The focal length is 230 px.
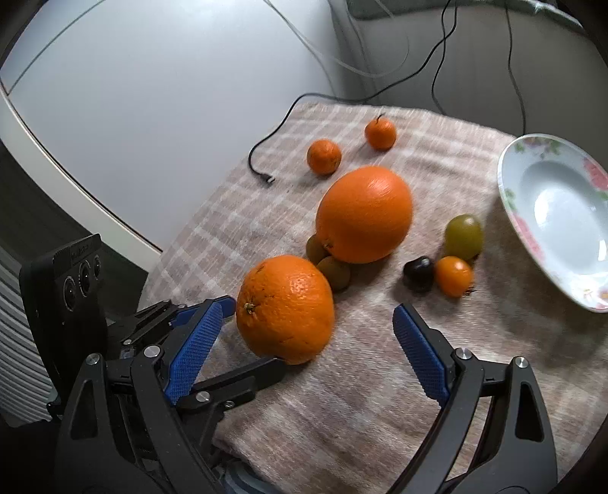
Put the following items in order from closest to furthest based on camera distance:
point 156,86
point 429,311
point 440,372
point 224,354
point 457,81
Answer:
point 440,372, point 429,311, point 224,354, point 156,86, point 457,81

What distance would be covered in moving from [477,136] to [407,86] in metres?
0.360

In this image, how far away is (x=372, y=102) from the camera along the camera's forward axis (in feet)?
1.834

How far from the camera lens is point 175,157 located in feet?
0.969

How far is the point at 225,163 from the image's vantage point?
358 mm

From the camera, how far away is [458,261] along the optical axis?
128 mm

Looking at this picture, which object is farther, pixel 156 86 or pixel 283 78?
pixel 283 78

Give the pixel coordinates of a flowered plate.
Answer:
(551,213)

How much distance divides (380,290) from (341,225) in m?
0.059

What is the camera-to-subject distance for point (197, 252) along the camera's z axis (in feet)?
0.887

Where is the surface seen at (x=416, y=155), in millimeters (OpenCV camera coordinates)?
(118, -90, 218)

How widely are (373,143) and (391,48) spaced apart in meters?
0.378

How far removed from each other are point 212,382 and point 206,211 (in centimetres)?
26.8

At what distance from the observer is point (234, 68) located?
0.296 metres

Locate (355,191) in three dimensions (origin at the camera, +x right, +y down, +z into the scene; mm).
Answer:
(30, -30, 139)

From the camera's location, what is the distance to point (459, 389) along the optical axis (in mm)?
49

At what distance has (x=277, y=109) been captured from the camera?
0.389m

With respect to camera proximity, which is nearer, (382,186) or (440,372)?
(440,372)
